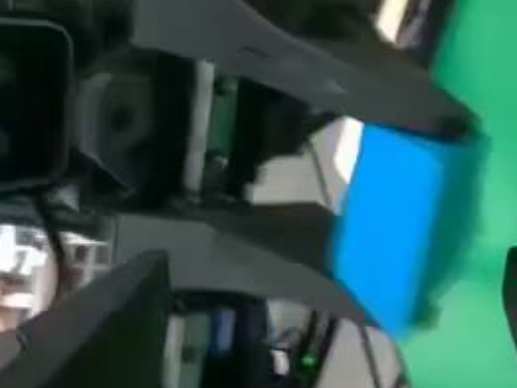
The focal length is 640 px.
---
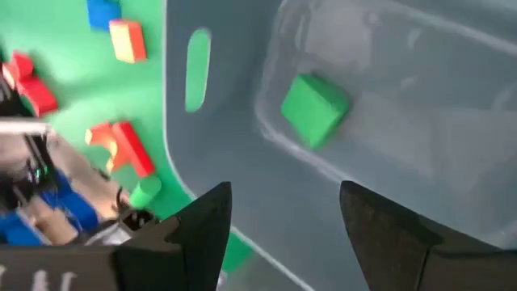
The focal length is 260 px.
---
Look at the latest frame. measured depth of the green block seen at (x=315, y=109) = 14.8 cm
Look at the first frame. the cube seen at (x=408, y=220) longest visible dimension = 3.2 cm
